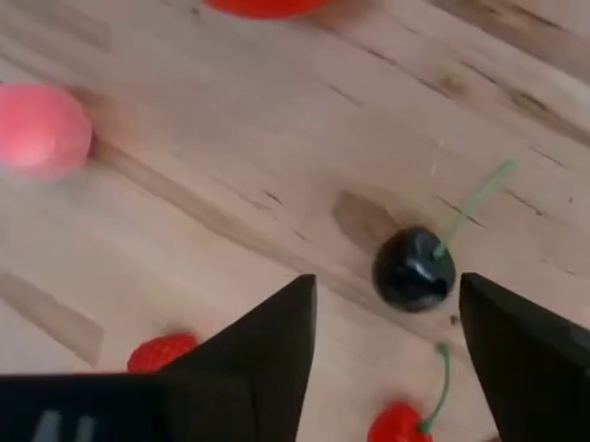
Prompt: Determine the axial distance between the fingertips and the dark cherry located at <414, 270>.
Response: 0.01 m

